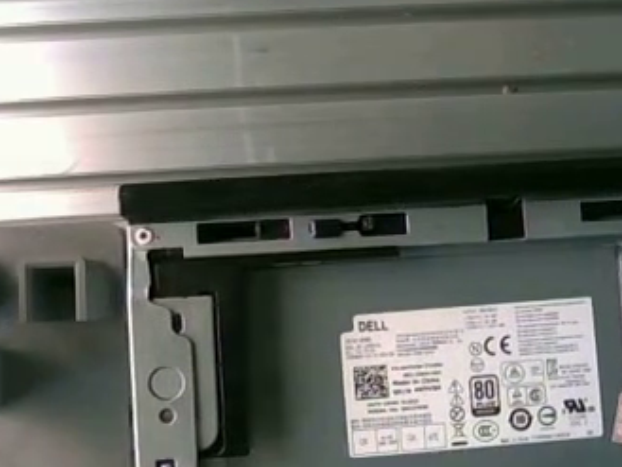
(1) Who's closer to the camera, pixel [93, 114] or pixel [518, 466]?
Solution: pixel [518, 466]
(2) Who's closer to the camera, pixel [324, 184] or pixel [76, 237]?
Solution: pixel [324, 184]
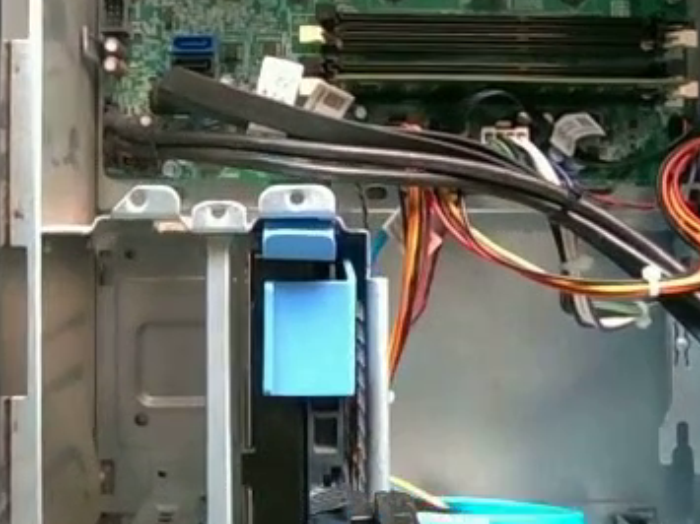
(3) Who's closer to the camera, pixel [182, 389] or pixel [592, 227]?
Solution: pixel [592, 227]
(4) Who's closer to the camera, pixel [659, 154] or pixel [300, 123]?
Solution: pixel [300, 123]
